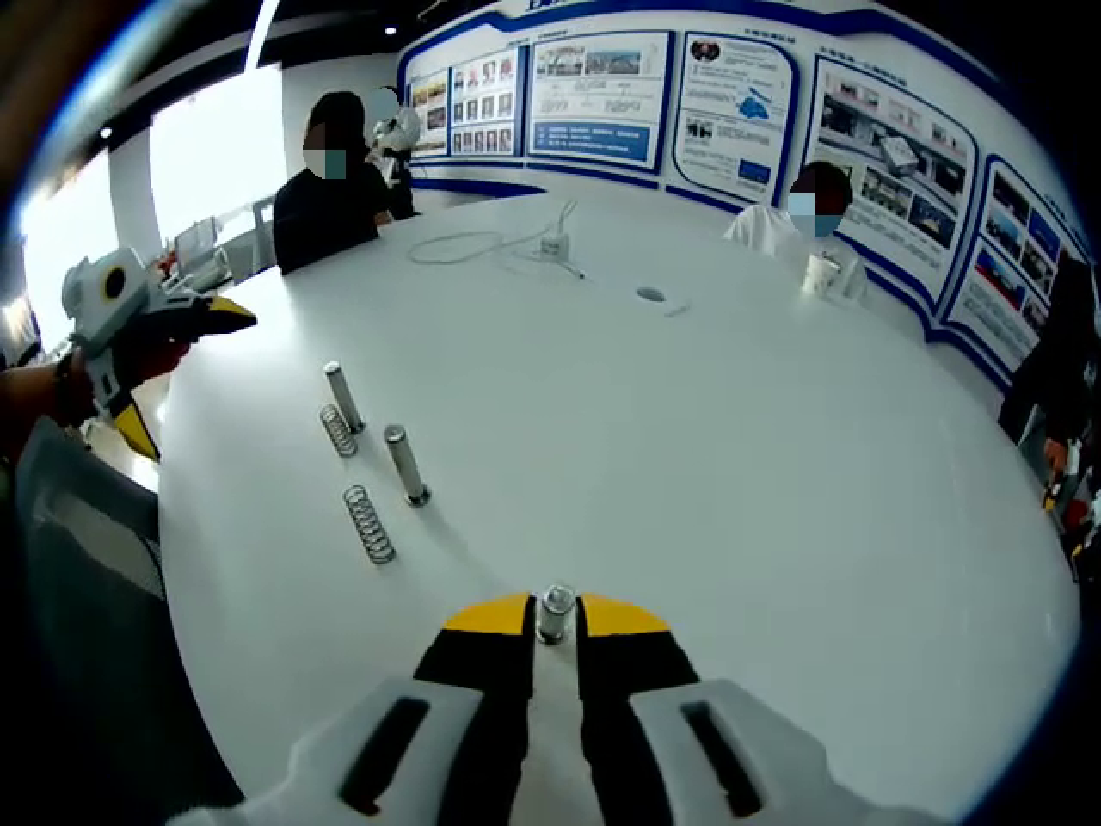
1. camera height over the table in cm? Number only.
18.5
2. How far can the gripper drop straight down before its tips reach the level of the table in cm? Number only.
5.3
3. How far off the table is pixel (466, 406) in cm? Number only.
0.0
